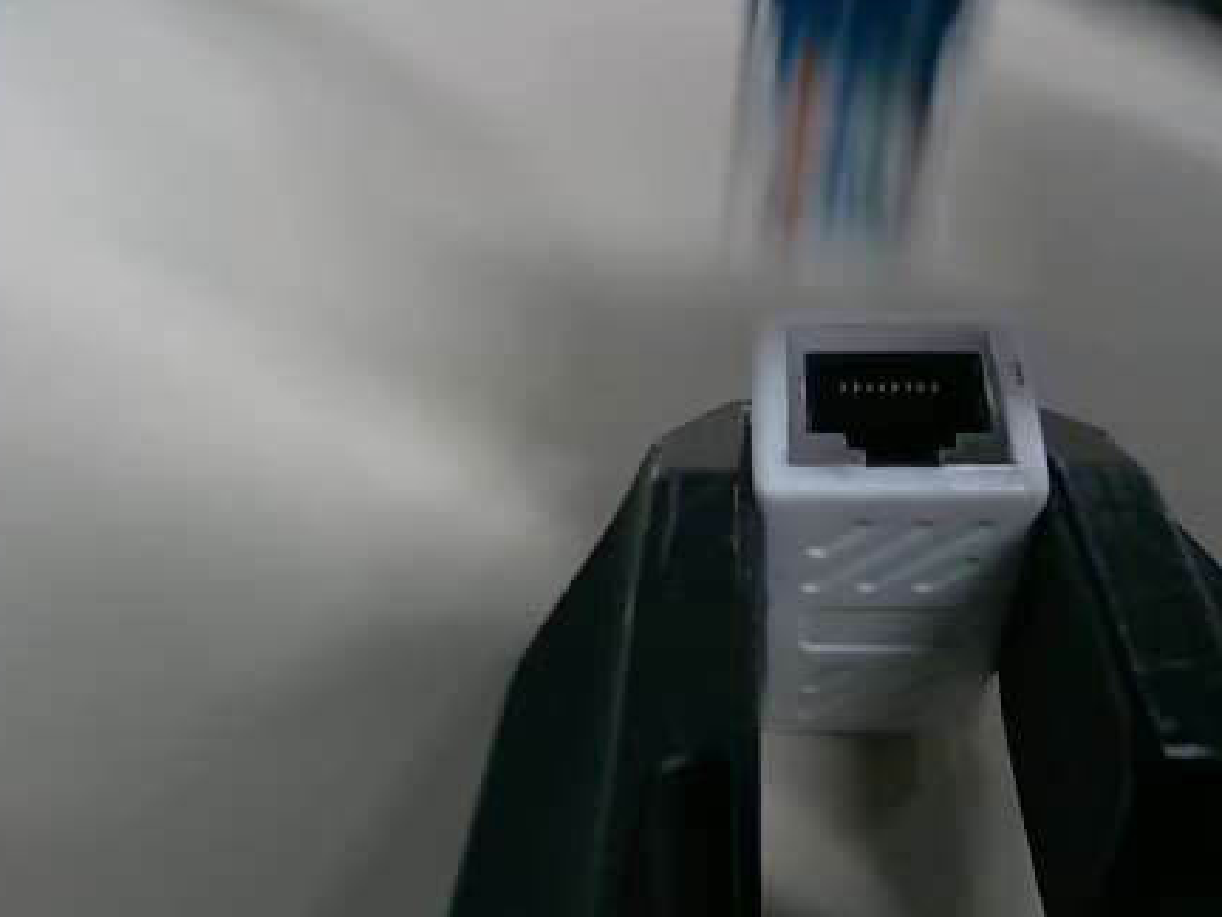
Give me the width of the white coupler at <895, 550>, please.
Answer:
1.9 centimeters
Estimate the camera's range to the white coupler at <895, 550>.
Answer:
8.0 centimeters
